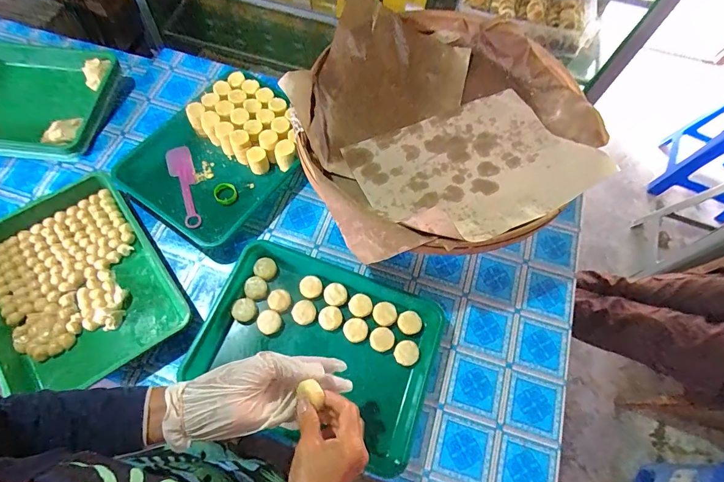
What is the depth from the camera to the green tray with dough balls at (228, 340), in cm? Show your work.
Opposite edges: (217, 297), (423, 399)
Actual size across the view ~ 37.9 cm
Size in pixels = sqrt((423 - 217)**2 + (399 - 297)**2) = 230 px
Focal length ~ 380 px
Depth = focal length * actual size / size in pixels = 380 * 37.9 / 230 = 62.6 cm
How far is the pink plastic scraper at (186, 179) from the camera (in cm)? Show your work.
Opposite edges: (175, 147), (196, 229)
Actual size across the view ~ 16.8 cm
Size in pixels = sqrt((196 - 175)**2 + (229 - 147)**2) = 85 px
Depth = focal length * actual size / size in pixels = 380 * 16.8 / 85 = 75.1 cm
